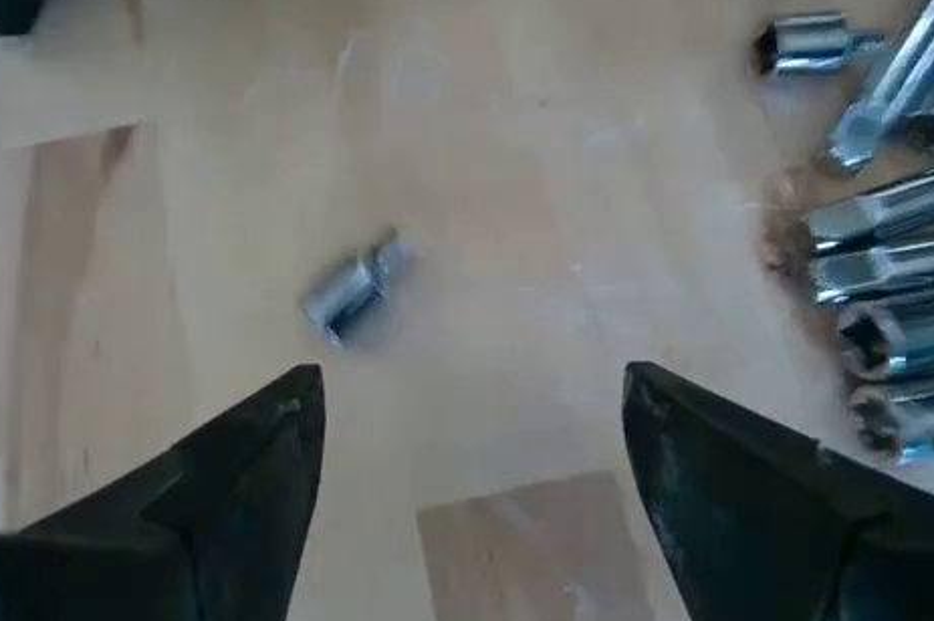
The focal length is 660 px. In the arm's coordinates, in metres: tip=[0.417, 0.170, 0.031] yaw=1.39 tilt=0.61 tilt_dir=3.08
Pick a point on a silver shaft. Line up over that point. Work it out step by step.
Silver shaft: pixel (926, 263)
Where the gripper would land: (479, 406)
Error right in the image: about 0.096 m
Error up in the image: about 0.029 m
Image right, in the arm's axes = (cos(yaw), sin(yaw)) = (cos(1.39), sin(1.39)) = (0.180, 0.984)
Image up, in the arm's axes = (-sin(yaw), cos(yaw)) = (-0.984, 0.180)
Move = error right * image right + error up * image up = 0.096 * (0.180, 0.984) + 0.029 * (-0.984, 0.180) = (-0.011, 0.100) m
New position = tip + move = (0.417, 0.170) + (-0.011, 0.100) = (0.406, 0.270) m
Length of the move = sqrt((-0.011)^2 + 0.100^2) = 0.101 m
Already lined up (within 0.02 m)? 0.101 >= 0.02, so no
